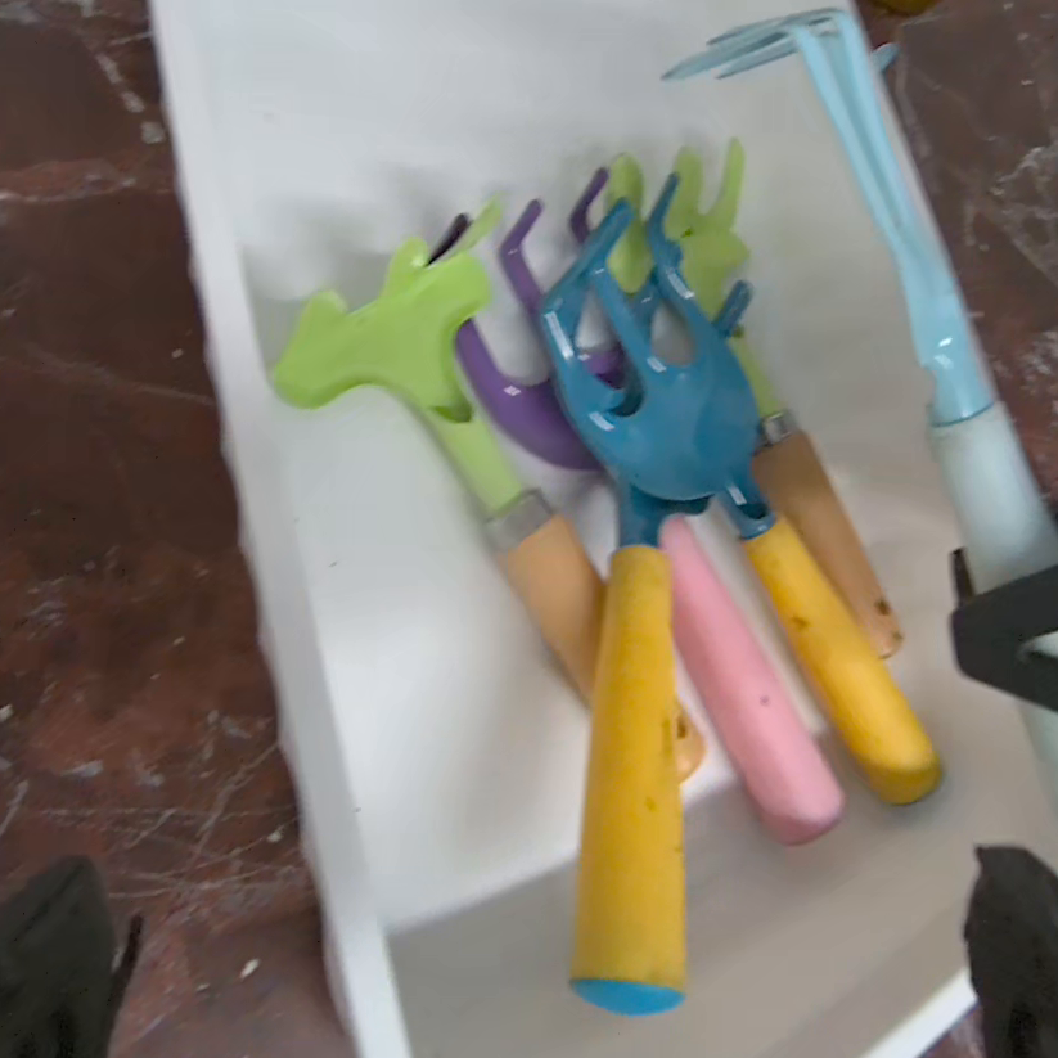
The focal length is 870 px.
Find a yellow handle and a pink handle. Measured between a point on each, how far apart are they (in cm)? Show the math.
Yellow handle: at (879, 729), depth ≈ 28.6 cm
Pink handle: at (751, 708), depth ≈ 26.4 cm
Difference across the image ≈ 5.0 cm
Depth difference = 28.6 − 26.4 = 2.2 cm
Total distance = √(difference across the image² + depth difference²) = √(5.0² + 2.2²) = 5.5 cm
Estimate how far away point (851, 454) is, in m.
0.327
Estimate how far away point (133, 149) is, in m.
0.240
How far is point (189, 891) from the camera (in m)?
0.195
